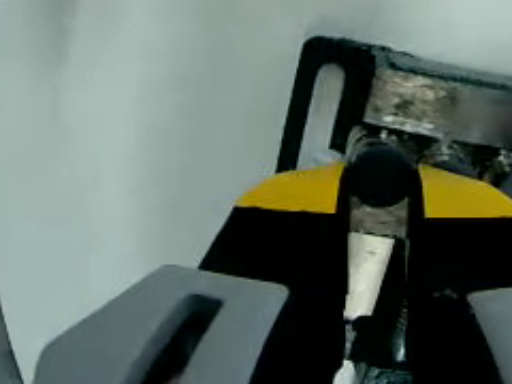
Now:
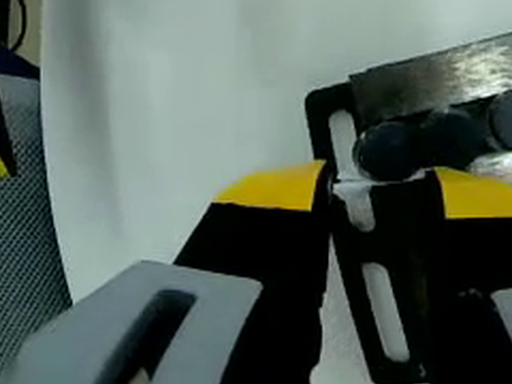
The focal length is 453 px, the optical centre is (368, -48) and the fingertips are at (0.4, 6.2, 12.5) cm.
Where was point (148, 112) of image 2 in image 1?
out of view
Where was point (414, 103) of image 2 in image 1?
[422, 121]
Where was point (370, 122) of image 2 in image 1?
[373, 119]
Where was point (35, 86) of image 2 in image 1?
out of view
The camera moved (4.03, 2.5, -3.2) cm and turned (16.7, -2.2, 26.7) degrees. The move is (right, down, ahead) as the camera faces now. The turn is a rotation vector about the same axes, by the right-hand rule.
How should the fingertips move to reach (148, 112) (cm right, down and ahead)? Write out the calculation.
Same point in image 1: out of view, so can't triangulate
Estimated depth ≈ 21.3 cm
Right of the camera ≈ -11.9 cm
Down from the camera ≈ 8.6 cm
Offset = (right, down, depth) - fingertips = (-11.9, 8.6, 21.3) - (0.4, 6.2, 12.5) = (-12.3, 2.4, 8.8) cm
Between the fingers? no
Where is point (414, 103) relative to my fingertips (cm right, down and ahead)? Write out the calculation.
Same point in image 1: (422, 121)
Lens distortion: small
Corrected for the turn = (422, 121) rotated by (-16.7, 2.2, -26.7) degrees = (565, 234)
Disparity in x = 565 - 414 = 151 px
Pixels from centre = 565 - 368 = 197 px
Depth = (focal length * move right - pixels from centre * move ahead) / disparity = (453 * 4.03 - 197 * (-3.2)) / 151 = (1825.59 - (-630.4)) / 151 = 2455.99 / 151 = 16.3 cm
Right of the camera ≈ 1.8 cm
Down from the camera ≈ 5.7 cm
Offset = (right, down, depth) - fingertips = (1.8, 5.7, 16.3) - (0.4, 6.2, 12.5) = (1.4, -0.5, 3.8) cm
Between the fingers? no
